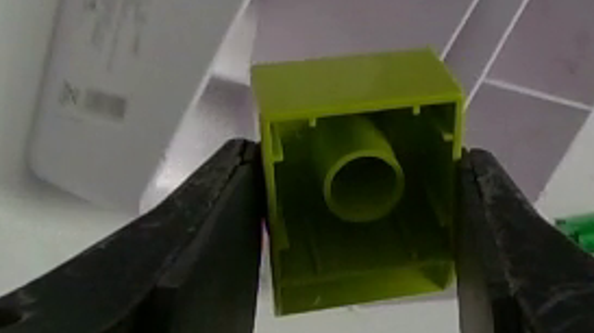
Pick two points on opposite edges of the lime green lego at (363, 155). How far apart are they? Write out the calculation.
True size ~ 4.1 cm
Endpoints: (354, 57), (378, 299)
Size in pixels = sqrt((378 - 354)**2 + (299 - 57)**2) = 243 px
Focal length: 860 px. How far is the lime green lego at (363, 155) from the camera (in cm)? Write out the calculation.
Distance = focal length * true size / size in pixels = 860 * 4.1 / 243 = 14.5 cm
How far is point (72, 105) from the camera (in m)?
0.29
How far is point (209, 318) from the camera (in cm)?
9.9
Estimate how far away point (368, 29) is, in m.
0.33
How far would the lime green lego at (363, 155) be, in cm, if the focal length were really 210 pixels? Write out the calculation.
Distance = focal length * true size / size in pixels = 210 * 4.1 / 243 = 3.5 cm
